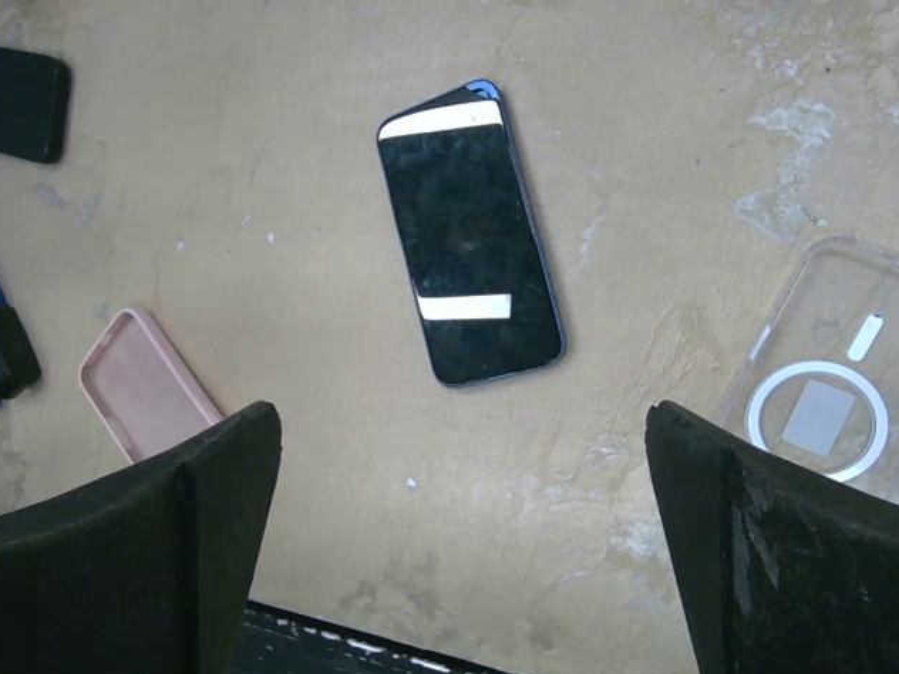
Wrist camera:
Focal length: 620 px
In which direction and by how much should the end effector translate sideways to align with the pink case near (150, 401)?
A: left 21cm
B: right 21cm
A: left 21cm

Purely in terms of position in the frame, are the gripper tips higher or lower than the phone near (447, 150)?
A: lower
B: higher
A: lower

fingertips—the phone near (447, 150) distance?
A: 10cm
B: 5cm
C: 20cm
C: 20cm

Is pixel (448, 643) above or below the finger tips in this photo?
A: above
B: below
B: below

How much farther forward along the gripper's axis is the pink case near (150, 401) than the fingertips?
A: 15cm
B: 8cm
A: 15cm

